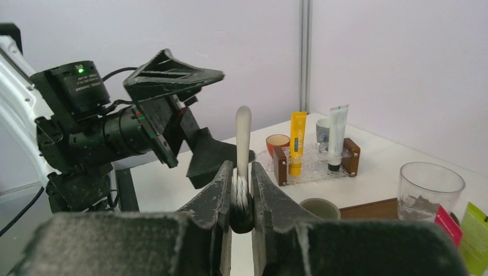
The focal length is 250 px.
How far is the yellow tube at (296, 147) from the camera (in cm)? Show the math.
Actual span ≈ 14.9 cm
Edge pixels: (294, 175), (299, 112)
Span in pixels = √((299 - 294)² + (175 - 112)²) = 63 px
Depth = focal length × actual span / span in pixels = 250 × 14.9 / 63 = 59.1 cm
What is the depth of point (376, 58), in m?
0.704
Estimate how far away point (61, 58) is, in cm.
61.2
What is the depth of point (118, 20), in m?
0.640
